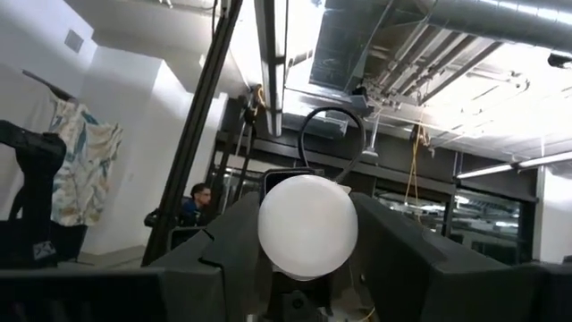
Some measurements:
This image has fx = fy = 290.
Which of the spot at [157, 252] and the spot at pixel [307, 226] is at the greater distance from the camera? The spot at [157, 252]
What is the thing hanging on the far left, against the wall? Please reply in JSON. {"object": "patterned cloth or shirt"}
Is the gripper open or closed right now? The gripper looks open, with its two dark sides spread apart.
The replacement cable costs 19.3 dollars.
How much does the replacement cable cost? 19.3 dollars
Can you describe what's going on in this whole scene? The camera looks up into an indoor workspace with white walls, exposed metal ducts and bright ceiling lights. Dark gripper parts fill the bottom of the view, with a smooth white rounded object in the middle. A person with dark hair is visible in the background, left of center.
